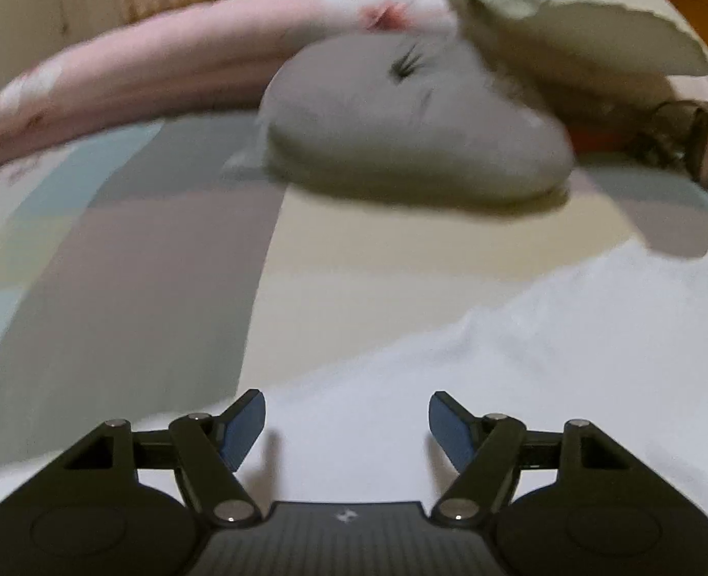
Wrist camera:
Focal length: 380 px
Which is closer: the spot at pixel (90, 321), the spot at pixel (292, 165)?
spot at pixel (90, 321)

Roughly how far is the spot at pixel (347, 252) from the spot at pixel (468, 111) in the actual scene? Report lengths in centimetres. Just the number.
18.1

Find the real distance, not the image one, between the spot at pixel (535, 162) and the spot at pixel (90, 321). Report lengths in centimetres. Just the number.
38.2

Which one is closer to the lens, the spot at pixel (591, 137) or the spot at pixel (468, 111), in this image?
spot at pixel (468, 111)

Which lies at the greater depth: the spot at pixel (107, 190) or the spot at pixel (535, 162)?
spot at pixel (107, 190)

